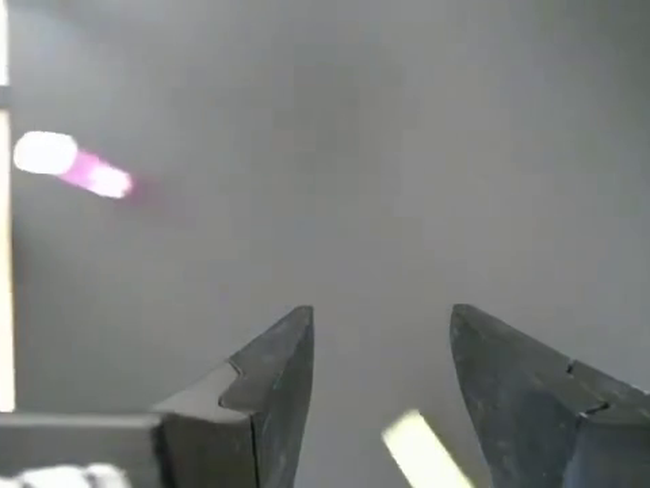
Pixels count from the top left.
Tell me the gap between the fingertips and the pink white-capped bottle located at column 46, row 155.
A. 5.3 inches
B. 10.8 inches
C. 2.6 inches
B. 10.8 inches

